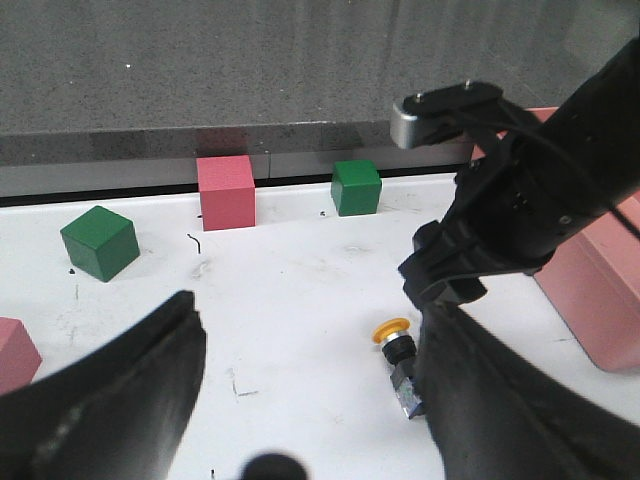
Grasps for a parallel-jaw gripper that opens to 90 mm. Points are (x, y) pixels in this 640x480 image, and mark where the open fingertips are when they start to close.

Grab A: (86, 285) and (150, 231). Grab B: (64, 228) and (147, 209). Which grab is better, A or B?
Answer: A

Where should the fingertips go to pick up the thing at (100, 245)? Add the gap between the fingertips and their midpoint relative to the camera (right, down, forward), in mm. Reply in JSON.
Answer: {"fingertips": [[58, 258], [146, 237]], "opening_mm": 84, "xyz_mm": [-221, 30, 503]}

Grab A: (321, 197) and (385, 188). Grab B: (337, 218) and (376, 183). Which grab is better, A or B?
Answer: A

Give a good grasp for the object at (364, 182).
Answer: [[323, 193], [385, 191]]

